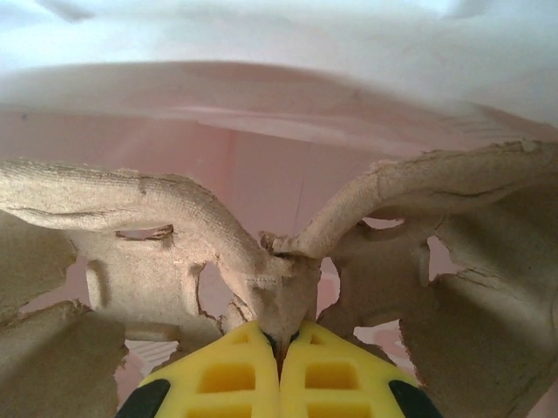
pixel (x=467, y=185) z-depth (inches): 3.2
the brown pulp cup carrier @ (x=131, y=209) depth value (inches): 3.1
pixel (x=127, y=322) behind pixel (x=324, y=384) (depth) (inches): 2.0
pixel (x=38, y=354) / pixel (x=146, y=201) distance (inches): 3.0
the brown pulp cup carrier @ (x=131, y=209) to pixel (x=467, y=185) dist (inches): 3.1
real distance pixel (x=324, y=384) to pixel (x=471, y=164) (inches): 2.2
